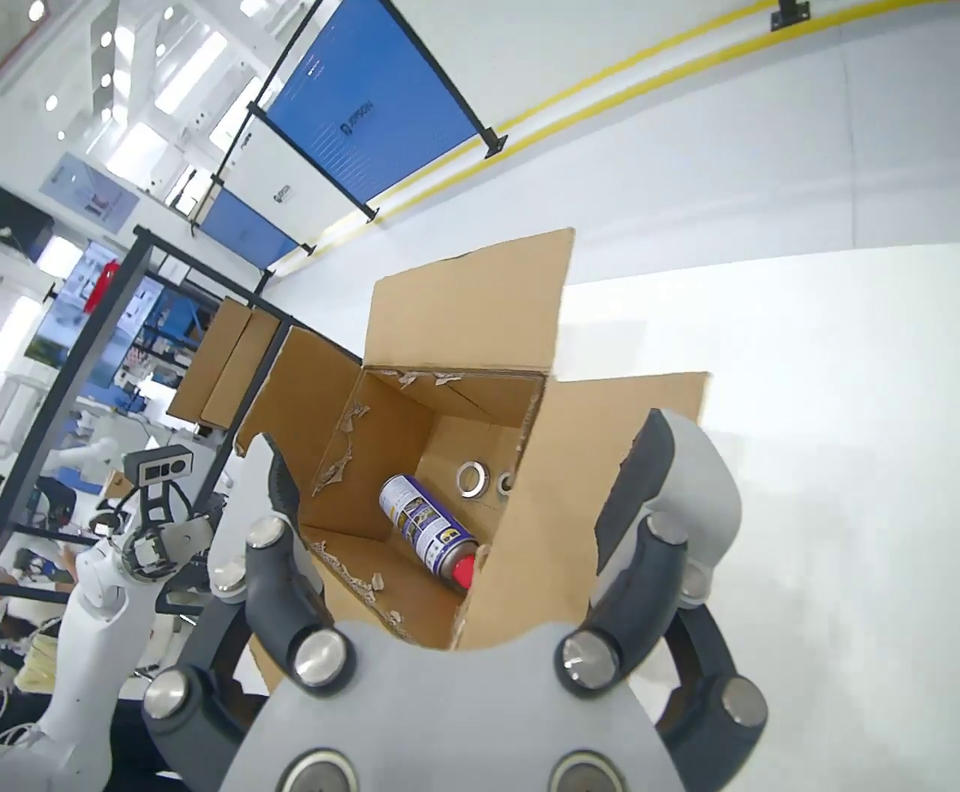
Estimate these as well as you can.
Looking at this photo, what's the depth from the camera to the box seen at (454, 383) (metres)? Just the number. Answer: 0.400
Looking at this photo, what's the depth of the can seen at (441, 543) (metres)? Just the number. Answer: 0.409
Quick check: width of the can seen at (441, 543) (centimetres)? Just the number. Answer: 5.8
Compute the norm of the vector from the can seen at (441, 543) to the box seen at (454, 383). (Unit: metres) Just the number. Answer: 0.179
